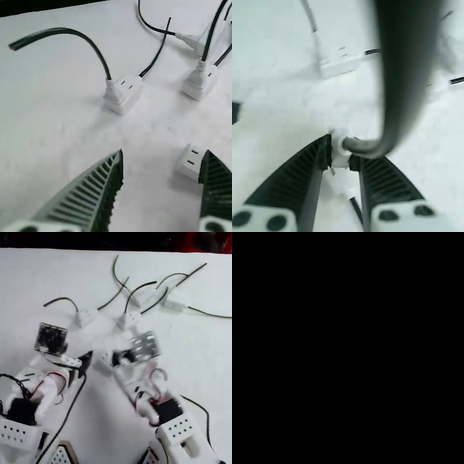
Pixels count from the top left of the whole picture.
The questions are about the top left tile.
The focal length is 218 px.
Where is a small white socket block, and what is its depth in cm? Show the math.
Location: (191, 161)
Edge pixels: (186, 175), (194, 145)
Size in the image = √((194 - 186)² + (175 - 145)²) = 31 px
Actual size ≈ 3.0 cm
Distance = focal length · actual size / size in the image = 218 · 3.0 / 31 = 21.1 cm
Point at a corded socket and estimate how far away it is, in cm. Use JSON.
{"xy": [124, 92], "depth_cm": 25.9}
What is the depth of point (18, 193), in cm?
22.4
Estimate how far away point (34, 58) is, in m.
0.323
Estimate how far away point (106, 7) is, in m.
0.380
